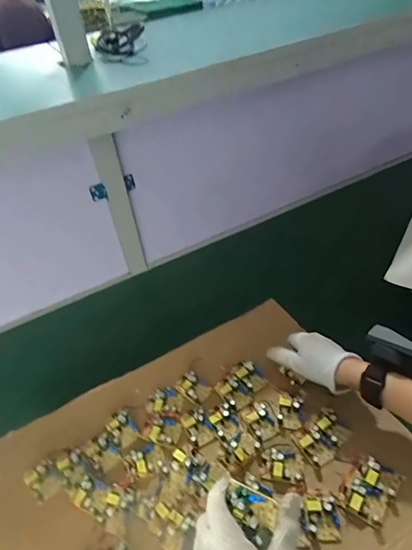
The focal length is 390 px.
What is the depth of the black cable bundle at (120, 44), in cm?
66.7
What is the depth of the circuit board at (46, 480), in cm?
50.3
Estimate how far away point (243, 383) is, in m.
0.570
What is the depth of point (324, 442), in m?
0.502
